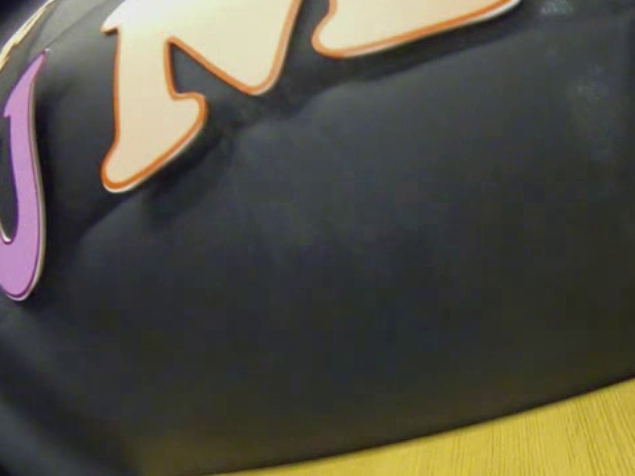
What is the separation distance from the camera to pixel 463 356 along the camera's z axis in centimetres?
30.1

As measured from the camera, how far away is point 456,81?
275 mm

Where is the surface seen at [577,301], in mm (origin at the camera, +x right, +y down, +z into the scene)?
(188, 49, 263)

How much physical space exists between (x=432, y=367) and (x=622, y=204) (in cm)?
20.5

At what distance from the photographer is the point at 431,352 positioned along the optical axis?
0.31 metres

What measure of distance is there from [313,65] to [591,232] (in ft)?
0.84

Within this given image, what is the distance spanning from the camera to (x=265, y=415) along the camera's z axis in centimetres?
37.8

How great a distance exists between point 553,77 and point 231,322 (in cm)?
32.9

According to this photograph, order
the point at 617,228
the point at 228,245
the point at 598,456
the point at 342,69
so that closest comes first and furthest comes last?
the point at 598,456, the point at 617,228, the point at 342,69, the point at 228,245

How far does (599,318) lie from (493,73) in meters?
0.23

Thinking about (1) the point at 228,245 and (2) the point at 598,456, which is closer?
(2) the point at 598,456

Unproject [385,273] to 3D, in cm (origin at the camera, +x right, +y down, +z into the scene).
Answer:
(5.0, 3.0, 30.9)

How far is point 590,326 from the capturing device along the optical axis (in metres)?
0.26

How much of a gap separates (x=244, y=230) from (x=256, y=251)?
22mm

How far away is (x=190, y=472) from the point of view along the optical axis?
0.45 m

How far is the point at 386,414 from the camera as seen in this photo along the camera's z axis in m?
0.34

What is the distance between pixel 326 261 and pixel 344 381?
11.5cm

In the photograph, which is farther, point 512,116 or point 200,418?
point 200,418

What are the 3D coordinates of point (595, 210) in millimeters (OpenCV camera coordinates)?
(187, -30, 248)

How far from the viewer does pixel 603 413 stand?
241mm

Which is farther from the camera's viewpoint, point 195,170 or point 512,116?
point 195,170

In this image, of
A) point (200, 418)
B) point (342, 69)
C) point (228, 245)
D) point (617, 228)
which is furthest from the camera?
point (200, 418)

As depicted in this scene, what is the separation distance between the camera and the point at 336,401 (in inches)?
13.73
